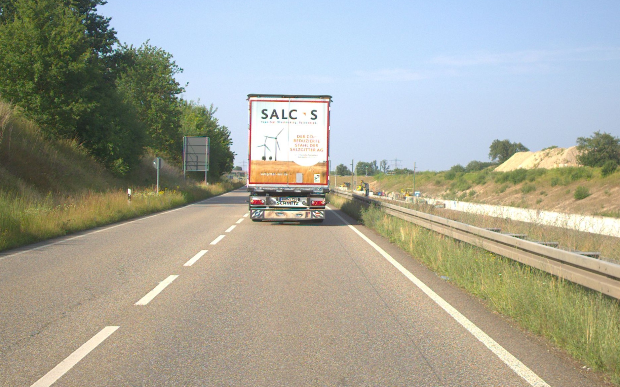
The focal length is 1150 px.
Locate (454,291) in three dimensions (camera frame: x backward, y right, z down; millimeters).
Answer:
(-15979, 2008, 1351)

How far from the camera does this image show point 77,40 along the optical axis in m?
60.5

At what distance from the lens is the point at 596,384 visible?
350 inches

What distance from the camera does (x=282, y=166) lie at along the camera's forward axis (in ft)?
114

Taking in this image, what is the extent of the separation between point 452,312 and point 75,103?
164 ft

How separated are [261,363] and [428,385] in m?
1.60

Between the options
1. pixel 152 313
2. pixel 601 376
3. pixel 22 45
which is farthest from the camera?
pixel 22 45

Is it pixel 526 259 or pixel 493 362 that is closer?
pixel 493 362

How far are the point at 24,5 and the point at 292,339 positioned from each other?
176 feet

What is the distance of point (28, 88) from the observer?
2354 inches

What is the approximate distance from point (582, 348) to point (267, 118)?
1014 inches

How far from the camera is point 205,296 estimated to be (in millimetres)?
14979

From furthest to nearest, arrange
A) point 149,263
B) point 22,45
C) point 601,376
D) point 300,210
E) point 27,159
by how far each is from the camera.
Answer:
point 22,45 → point 27,159 → point 300,210 → point 149,263 → point 601,376

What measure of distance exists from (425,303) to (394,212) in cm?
1930

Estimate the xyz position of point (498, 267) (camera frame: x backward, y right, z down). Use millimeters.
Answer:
(-14764, 2407, 938)

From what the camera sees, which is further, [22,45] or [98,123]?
[98,123]

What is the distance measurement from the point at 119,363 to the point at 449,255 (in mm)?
10112

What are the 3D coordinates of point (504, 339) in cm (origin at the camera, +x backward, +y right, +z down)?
(-1120, 189, 141)

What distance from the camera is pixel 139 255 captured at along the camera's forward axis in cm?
2238

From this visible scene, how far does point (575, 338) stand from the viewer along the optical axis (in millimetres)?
10152

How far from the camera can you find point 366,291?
1599 centimetres

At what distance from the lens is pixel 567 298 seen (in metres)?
11.6

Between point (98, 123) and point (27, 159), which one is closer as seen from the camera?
point (27, 159)
